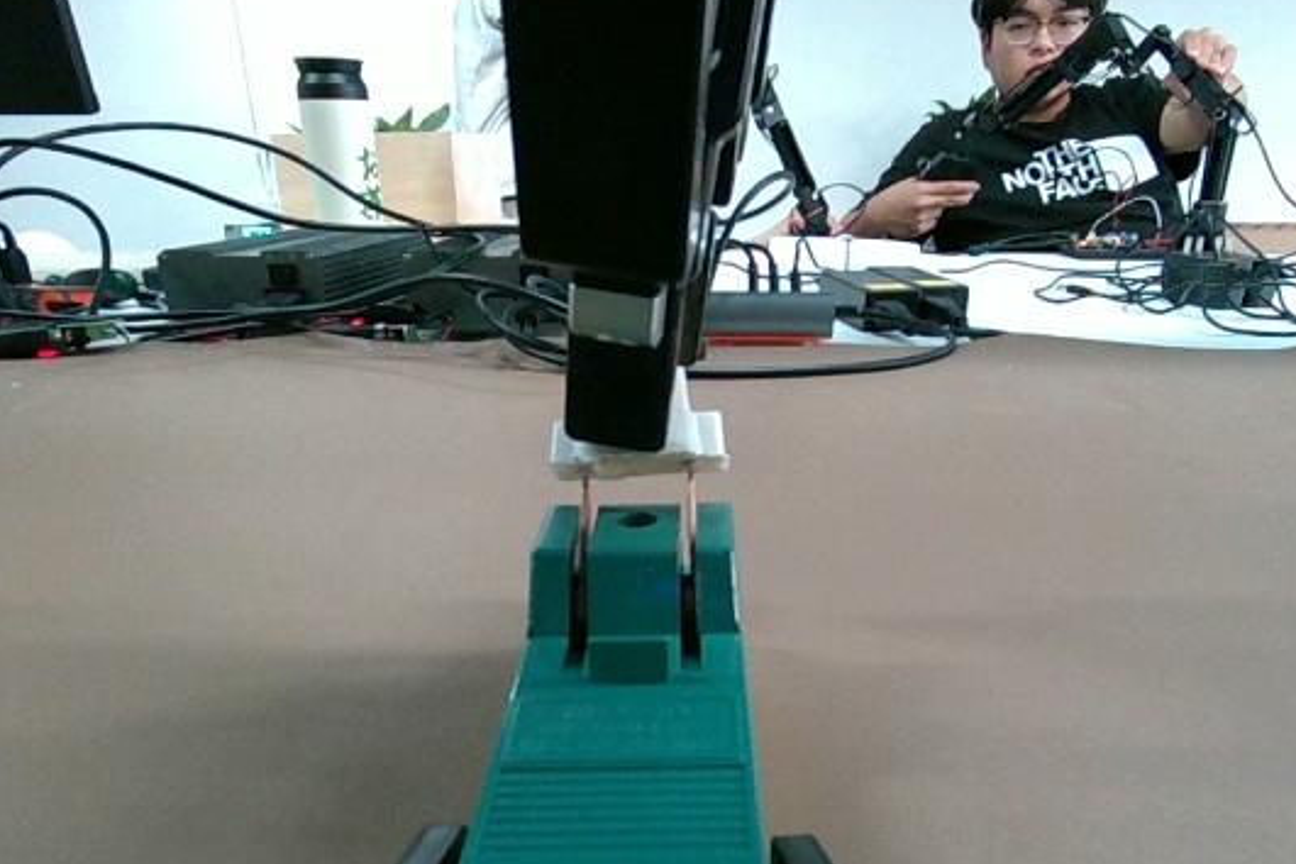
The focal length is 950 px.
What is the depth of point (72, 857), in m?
0.173
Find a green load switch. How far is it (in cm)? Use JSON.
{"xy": [616, 796], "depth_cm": 14.2}
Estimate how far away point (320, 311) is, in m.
0.642
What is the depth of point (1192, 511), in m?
0.337
